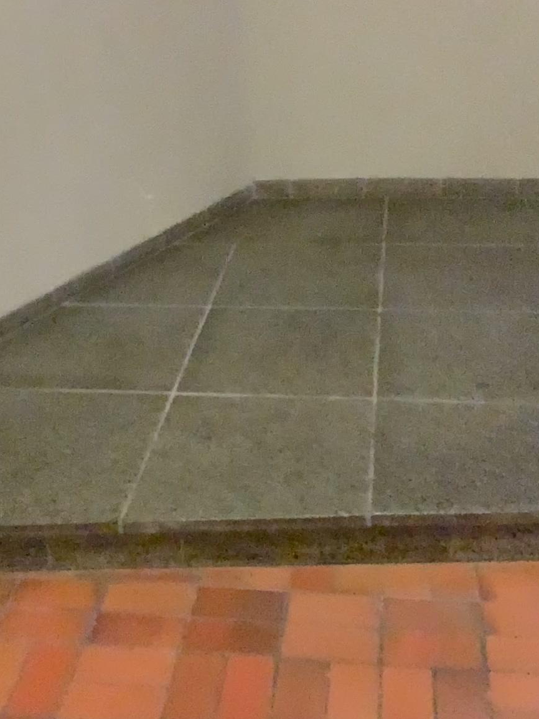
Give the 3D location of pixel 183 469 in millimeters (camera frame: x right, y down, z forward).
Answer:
(-202, 259, 2356)

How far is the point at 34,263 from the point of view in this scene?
3135mm

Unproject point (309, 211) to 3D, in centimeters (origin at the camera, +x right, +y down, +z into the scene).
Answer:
(16, -58, 396)

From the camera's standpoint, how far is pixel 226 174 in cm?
404

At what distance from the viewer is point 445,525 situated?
2210 millimetres

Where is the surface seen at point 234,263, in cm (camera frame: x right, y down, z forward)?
(-12, -34, 352)

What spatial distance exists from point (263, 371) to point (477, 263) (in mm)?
1037

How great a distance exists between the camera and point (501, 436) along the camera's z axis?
243cm

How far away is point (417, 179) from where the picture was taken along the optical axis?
4.14 meters

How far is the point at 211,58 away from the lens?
378cm

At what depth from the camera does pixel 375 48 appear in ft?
12.9

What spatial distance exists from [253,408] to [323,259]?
1.07m

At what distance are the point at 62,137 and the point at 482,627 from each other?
6.45 ft

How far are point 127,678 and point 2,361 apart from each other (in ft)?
4.02

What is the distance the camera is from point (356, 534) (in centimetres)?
221

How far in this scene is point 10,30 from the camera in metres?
2.86
